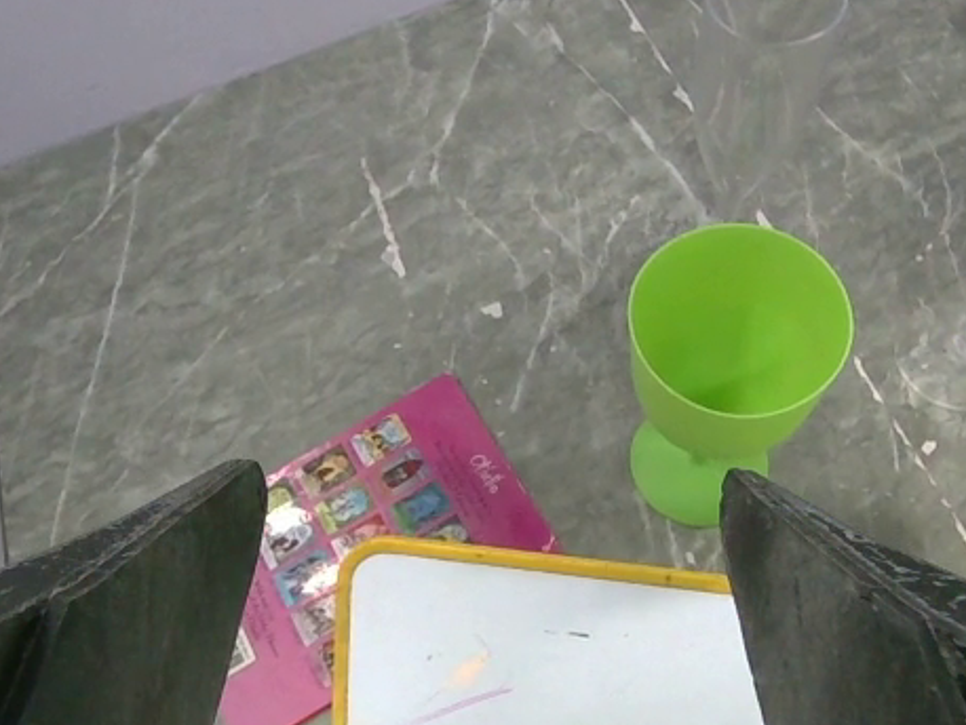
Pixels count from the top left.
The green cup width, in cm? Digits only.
8.0
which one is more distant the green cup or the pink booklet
pink booklet
